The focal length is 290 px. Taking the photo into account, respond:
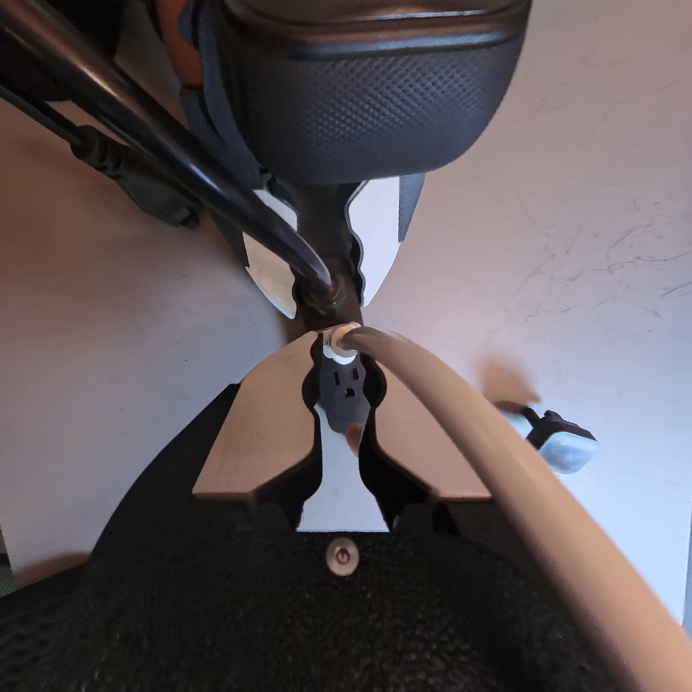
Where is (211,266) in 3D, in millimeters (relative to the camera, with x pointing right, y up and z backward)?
(-96, 56, -206)

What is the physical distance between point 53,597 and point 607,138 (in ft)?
1.715

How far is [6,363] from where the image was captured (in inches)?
8.27

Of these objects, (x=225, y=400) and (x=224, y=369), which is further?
(x=224, y=369)

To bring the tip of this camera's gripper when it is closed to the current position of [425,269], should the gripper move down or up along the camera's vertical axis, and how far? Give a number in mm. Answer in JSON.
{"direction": "up", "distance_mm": 48}

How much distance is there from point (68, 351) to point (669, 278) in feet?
1.471

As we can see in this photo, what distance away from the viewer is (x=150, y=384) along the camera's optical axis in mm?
216

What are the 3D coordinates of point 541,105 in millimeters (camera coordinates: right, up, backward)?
(134, 165, -199)

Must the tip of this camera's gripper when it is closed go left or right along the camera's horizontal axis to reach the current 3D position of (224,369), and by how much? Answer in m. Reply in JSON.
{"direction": "left", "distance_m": 0.090}

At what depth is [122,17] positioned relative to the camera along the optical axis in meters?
0.183

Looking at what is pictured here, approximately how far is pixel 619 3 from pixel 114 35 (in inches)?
12.86

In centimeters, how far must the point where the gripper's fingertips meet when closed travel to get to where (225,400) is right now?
7.3

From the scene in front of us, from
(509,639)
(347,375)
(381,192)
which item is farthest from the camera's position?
(347,375)

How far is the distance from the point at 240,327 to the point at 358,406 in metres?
0.103

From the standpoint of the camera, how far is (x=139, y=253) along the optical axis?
0.667 ft

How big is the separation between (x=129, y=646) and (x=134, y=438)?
0.227m

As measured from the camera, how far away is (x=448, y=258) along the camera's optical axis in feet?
0.694

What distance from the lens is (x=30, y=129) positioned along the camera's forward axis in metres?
0.190

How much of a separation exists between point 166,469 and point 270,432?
0.024m

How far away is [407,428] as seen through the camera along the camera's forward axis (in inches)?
3.02

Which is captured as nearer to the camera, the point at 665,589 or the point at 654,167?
the point at 654,167

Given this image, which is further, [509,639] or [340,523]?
[340,523]

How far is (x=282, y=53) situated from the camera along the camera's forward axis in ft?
0.113

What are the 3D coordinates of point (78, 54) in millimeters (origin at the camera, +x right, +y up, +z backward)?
(-36, 39, -39)

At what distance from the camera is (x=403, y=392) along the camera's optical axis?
90mm

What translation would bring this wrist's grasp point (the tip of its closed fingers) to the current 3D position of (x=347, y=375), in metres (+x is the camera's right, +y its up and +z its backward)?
(0.001, -0.028, -0.050)

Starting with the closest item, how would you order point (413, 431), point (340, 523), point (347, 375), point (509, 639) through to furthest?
point (509, 639) → point (413, 431) → point (347, 375) → point (340, 523)
